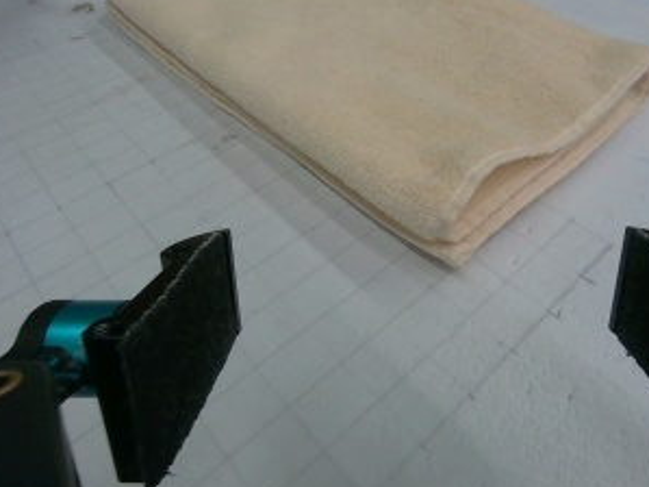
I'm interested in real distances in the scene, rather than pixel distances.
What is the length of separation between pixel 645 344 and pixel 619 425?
0.076m

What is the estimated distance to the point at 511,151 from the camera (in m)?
0.180

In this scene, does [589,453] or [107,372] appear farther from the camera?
[589,453]

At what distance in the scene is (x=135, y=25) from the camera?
1.082 feet

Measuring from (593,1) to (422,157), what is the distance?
0.892 feet

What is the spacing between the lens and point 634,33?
30.2cm

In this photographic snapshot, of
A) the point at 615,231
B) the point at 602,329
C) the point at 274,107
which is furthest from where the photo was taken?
the point at 274,107

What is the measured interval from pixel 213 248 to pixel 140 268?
12.4cm

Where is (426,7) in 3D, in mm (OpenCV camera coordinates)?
(63, -146, 283)

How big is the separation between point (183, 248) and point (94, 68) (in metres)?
0.292

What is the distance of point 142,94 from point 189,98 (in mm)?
32

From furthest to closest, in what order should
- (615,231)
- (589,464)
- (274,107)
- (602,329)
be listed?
(274,107)
(615,231)
(602,329)
(589,464)

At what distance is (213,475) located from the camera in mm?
148

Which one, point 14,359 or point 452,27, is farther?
point 452,27

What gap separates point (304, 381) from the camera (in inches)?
6.48

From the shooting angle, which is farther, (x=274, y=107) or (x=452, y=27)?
(x=452, y=27)

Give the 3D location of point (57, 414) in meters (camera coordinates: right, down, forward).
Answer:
(-0.030, 0.019, 0.057)

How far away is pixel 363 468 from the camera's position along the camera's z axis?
143 mm

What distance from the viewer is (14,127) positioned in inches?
11.40

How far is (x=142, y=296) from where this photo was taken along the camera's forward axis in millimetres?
78

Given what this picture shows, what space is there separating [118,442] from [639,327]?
92 millimetres

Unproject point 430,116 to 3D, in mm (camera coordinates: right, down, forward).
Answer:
(48, -58, 209)

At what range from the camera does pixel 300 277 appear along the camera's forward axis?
194mm
